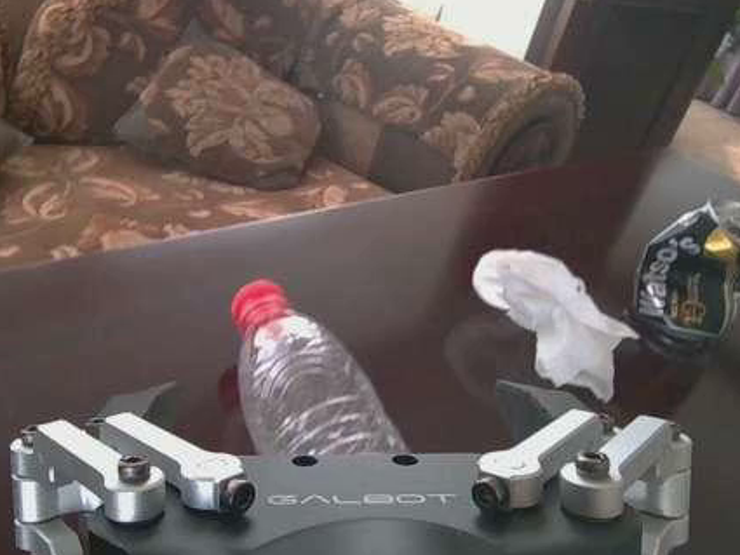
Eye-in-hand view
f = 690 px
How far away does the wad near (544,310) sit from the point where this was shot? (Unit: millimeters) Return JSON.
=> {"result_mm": 468}
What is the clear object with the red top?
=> It is a plastic bottle with a red cap.
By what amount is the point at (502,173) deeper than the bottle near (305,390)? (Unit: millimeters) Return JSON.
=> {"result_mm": 1099}
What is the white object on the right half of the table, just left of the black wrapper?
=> It is a crumpled white tissue.
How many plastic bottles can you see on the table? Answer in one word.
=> One
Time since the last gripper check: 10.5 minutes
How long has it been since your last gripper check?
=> 10.5 minutes
